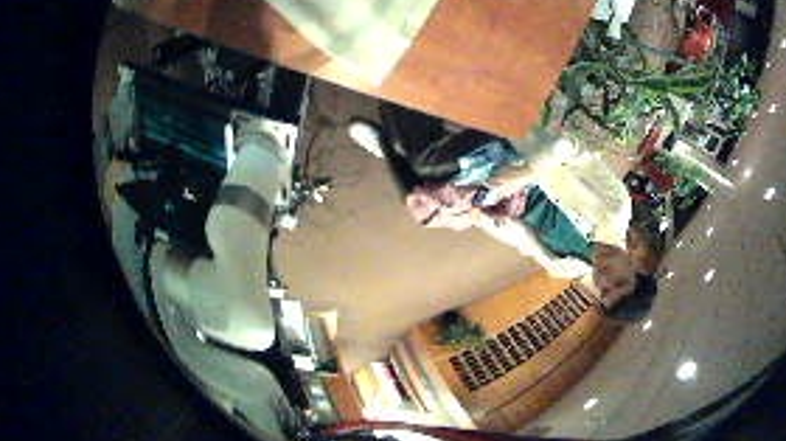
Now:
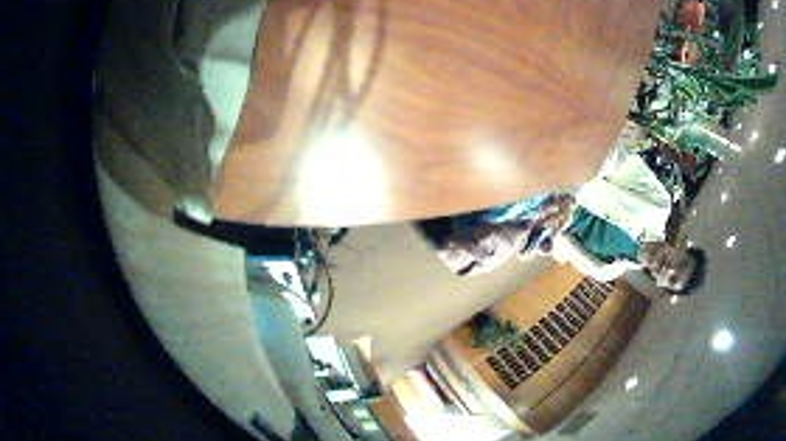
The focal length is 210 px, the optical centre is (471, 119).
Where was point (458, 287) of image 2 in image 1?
[433, 276]
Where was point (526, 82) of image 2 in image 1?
[434, 37]
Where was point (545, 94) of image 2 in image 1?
[449, 46]
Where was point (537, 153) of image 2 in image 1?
[448, 83]
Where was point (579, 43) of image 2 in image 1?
[475, 22]
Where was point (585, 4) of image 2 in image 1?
[479, 1]
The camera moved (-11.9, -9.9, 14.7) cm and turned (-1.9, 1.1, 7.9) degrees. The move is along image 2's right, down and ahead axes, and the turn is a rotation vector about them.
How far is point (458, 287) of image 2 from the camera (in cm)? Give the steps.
In image 1: (433, 276)
Lens distortion: too large to triangulate
Depth ≈ 214.8 cm
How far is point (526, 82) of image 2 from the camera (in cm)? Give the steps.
In image 1: (434, 37)
Lens distortion: small
Without the rotation = (434, 37) rotated by (1.9, -1.1, -7.9) degrees = (418, 35)
Shift in x = 418 − 526 = -108 px
Pixels from centre = 418 − 471 = -53 px
Depth = (focal length × move right − pixels from centre × move ahead) ÷ shift = (210 × (-11.9) − (-53) × 14.7) ÷ (-108) = (-2499 − (-779.1)) ÷ (-108) = -1719.9 ÷ (-108) = 15.9 cm
